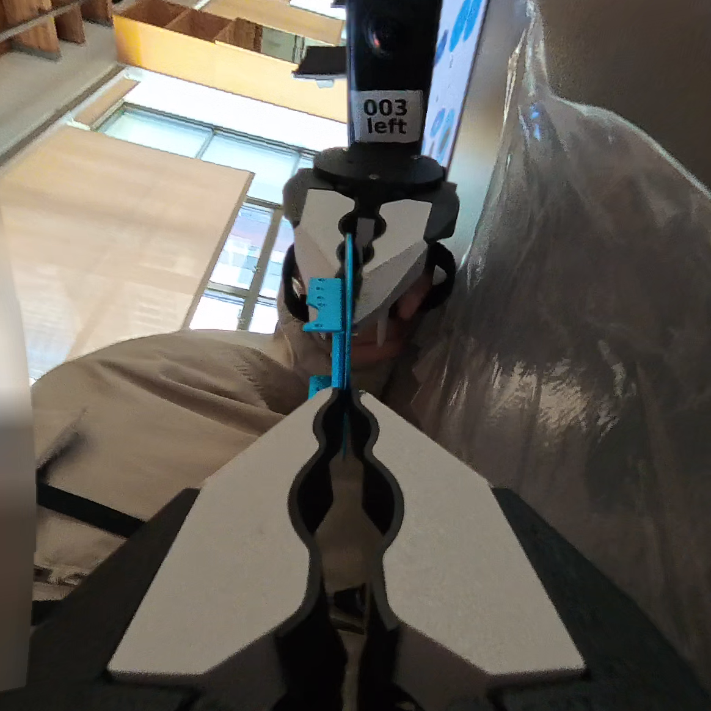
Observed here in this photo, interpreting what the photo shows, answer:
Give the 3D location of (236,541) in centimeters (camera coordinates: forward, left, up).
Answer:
(7.8, 2.0, -3.2)

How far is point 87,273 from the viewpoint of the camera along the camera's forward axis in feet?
9.065

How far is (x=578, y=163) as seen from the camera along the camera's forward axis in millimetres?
182

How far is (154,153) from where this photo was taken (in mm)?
3820

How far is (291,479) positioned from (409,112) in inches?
10.26

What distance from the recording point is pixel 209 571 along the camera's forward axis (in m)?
0.072

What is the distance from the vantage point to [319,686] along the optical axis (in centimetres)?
26.2

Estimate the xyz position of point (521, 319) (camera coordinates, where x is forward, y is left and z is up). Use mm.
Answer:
(195, -63, 11)

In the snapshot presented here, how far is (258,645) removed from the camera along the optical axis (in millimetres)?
60

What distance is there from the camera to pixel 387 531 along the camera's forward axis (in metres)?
0.098

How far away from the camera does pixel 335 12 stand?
18.658 ft

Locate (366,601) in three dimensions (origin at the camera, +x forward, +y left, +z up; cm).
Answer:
(34.6, -0.7, -19.0)

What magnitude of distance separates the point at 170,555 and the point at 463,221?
0.907 feet

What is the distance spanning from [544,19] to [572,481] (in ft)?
0.718

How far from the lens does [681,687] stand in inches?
2.18

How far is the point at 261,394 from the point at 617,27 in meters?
0.332
